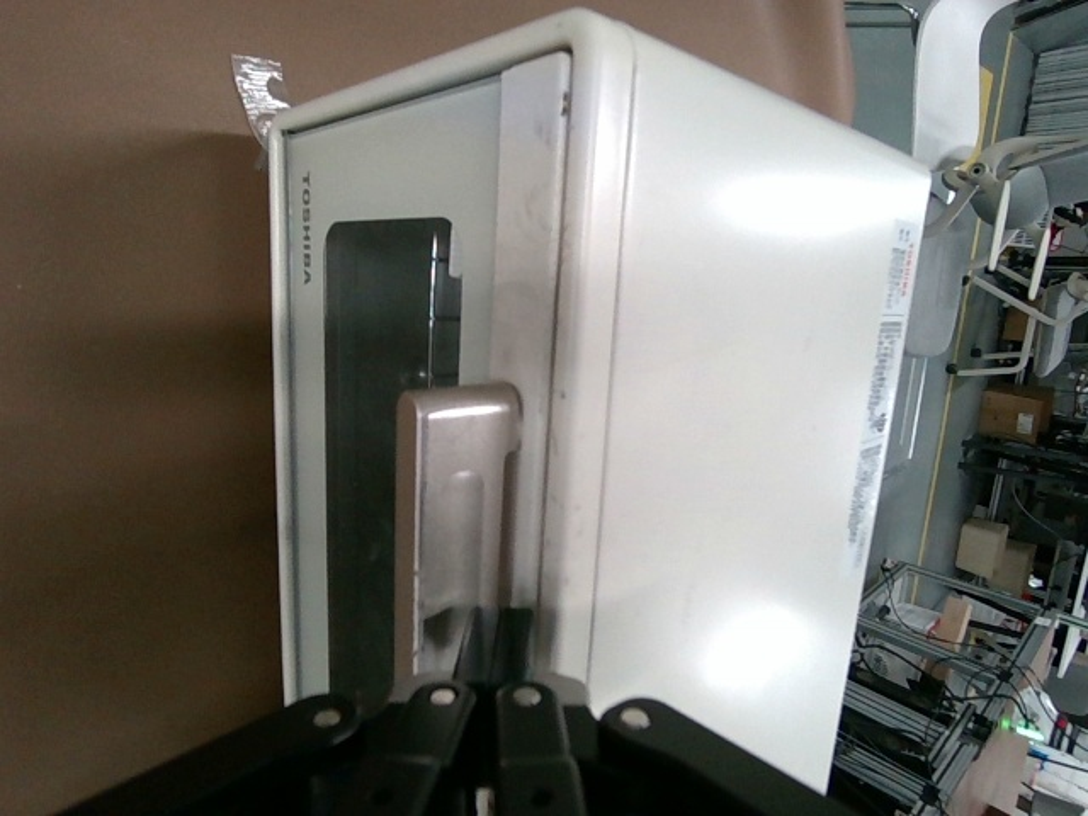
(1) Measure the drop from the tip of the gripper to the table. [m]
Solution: The drop is 0.199 m.
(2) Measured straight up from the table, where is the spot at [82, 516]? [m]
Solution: It's 0.000 m up.
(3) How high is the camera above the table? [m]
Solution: The camera is at 0.306 m.
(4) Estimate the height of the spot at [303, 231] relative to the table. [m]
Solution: It's 0.053 m up.
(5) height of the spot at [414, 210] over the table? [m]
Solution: It's 0.134 m up.
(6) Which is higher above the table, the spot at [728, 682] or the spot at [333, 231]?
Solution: The spot at [728, 682] is higher.
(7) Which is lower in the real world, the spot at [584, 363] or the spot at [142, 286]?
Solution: It's the spot at [142, 286].
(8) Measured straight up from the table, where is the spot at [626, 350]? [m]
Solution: Its height is 0.207 m.
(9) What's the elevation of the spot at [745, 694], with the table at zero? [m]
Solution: Its height is 0.207 m.
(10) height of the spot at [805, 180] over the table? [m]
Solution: Its height is 0.208 m.
